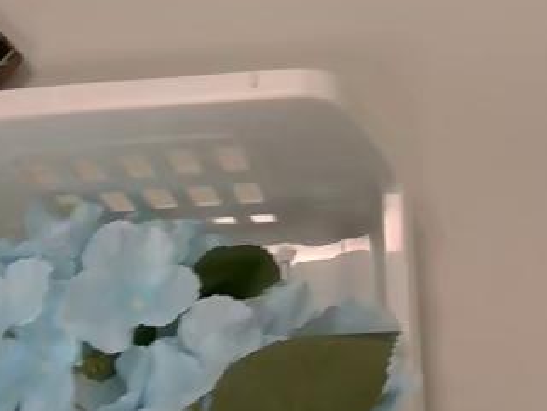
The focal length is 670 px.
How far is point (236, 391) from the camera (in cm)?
27.0
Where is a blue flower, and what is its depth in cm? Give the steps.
Location: (123, 277)
Edges: (59, 320), (179, 249)
Span in pixels = sqrt((179 - 59)^2 + (320 - 249)^2) = 139 px
Actual span ≈ 5.8 cm
Depth = focal length * actual span / span in pixels = 670 * 5.8 / 139 = 28.0 cm
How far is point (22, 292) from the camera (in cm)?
28.6
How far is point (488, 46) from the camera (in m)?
0.430
